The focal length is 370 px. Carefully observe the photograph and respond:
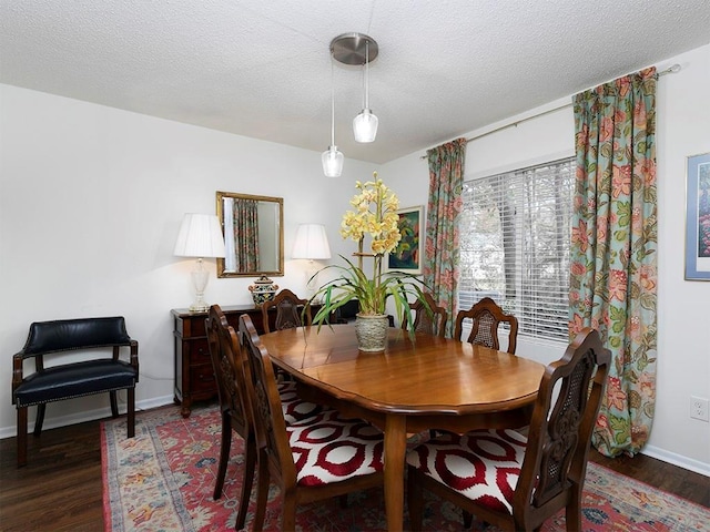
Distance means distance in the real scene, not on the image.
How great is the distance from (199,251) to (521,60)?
2710mm

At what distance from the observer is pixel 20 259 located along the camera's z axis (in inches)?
107

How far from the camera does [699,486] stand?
2076 mm

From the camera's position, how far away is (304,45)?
85.6 inches

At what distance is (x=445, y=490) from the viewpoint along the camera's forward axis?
137 centimetres

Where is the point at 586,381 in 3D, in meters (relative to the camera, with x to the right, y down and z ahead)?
(0.77, 0.39, 1.25)

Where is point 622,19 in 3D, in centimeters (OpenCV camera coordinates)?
(139, -128, 193)

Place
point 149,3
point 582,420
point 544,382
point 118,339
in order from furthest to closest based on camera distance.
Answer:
point 118,339 > point 149,3 > point 582,420 > point 544,382

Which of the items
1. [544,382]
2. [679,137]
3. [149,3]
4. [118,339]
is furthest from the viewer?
[118,339]

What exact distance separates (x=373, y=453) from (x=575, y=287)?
199 cm

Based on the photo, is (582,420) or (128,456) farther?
(128,456)

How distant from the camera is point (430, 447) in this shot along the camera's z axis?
1549mm

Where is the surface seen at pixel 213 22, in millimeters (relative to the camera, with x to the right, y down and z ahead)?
(-743, -1279, 1965)

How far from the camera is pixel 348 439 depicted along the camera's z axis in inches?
62.3

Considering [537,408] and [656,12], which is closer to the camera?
[537,408]

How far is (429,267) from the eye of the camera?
385 cm

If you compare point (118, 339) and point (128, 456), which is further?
point (118, 339)

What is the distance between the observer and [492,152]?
3389 mm

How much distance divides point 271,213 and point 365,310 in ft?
7.30

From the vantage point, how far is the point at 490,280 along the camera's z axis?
11.3 ft

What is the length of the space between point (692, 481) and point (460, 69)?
280 cm

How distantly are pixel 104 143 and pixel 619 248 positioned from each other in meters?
3.90

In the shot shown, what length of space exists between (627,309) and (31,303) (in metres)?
4.17
